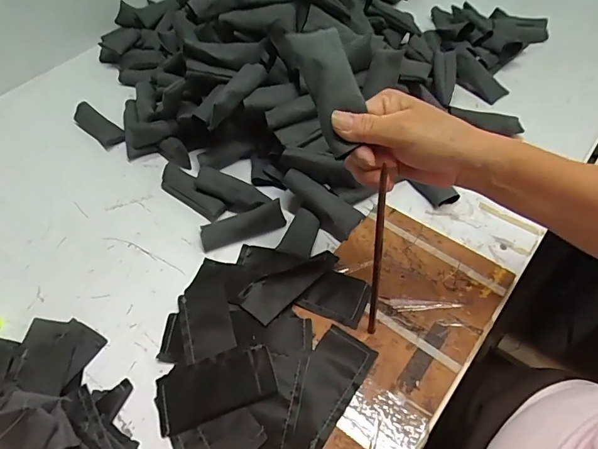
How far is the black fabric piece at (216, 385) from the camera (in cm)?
40.6
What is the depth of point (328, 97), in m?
0.323
